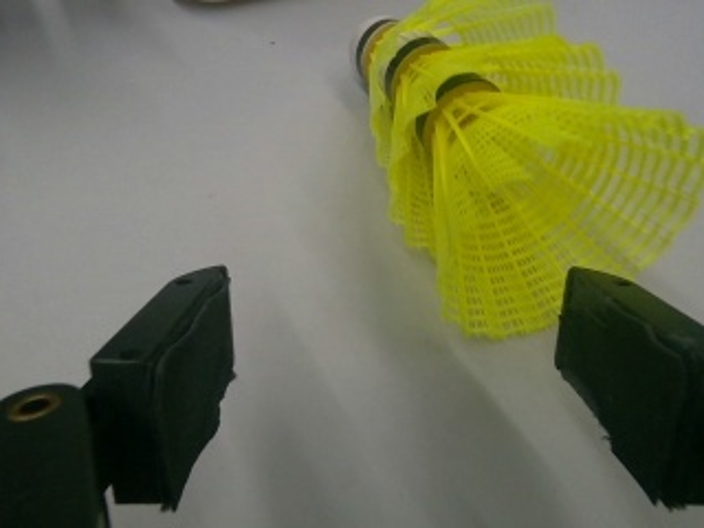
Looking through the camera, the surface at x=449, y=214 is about 123 millimeters away.
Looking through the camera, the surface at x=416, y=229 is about 140 millimeters away.
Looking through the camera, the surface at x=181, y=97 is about 193 millimeters away.
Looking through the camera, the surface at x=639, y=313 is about 74 millimeters away.
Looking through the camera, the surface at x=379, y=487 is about 107 millimeters away.
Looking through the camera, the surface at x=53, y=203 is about 157 millimeters away.
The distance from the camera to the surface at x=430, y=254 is 147 millimeters.
